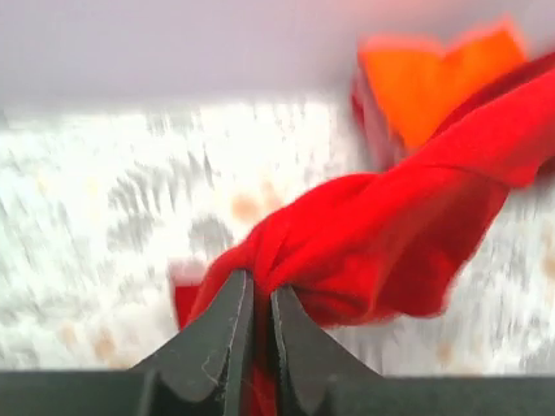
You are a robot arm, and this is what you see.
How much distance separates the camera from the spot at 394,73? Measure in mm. ~715 mm.
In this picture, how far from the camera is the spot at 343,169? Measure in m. ~0.732 m.
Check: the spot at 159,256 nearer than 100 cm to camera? Yes.
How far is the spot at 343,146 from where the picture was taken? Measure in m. ~0.762 m.
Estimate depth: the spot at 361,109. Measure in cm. ~75.6 cm.
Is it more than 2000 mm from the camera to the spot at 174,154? No.
